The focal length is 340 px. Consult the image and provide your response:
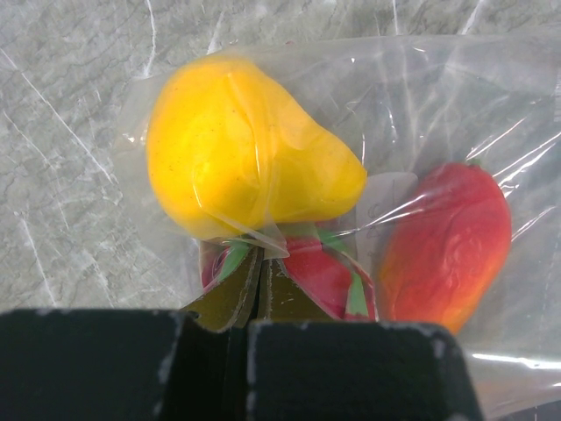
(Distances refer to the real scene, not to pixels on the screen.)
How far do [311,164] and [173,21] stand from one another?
4.53 inches

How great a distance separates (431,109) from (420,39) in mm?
38

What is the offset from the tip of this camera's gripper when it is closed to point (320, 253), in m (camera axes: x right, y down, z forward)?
(0.025, 0.001, 0.007)

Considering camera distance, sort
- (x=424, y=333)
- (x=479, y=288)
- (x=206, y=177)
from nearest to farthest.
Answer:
(x=424, y=333)
(x=206, y=177)
(x=479, y=288)

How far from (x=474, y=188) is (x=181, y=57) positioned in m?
0.166

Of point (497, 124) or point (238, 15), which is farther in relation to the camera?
point (497, 124)

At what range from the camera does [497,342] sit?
0.246m

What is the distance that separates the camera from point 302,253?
14.9 centimetres

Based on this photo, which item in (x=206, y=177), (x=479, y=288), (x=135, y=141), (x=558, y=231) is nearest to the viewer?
(x=206, y=177)

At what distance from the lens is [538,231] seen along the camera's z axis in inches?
8.71

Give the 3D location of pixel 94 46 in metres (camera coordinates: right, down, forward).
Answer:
(-0.097, -0.087, 0.177)

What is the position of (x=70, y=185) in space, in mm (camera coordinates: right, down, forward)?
(-122, -16, 198)

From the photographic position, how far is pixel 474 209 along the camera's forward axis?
0.168m

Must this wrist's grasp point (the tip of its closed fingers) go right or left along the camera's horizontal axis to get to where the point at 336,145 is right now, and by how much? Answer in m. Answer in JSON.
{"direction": "right", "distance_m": 0.028}

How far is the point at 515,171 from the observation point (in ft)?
0.684

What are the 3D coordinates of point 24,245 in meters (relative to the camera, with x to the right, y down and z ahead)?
(-0.156, 0.020, 0.208)

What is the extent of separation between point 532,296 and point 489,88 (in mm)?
147

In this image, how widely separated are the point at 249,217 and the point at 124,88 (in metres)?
0.115

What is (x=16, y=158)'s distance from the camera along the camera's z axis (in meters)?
0.192

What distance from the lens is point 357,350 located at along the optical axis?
0.032 m

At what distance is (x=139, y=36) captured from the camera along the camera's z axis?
177 mm

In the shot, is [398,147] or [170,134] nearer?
[170,134]

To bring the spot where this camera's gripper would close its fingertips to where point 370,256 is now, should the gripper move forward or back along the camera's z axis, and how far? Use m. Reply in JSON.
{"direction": "forward", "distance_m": 0.048}

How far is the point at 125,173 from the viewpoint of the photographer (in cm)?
19.8

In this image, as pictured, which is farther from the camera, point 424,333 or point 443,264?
point 443,264

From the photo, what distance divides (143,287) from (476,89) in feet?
0.765

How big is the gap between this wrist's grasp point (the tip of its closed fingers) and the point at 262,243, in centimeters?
1.5
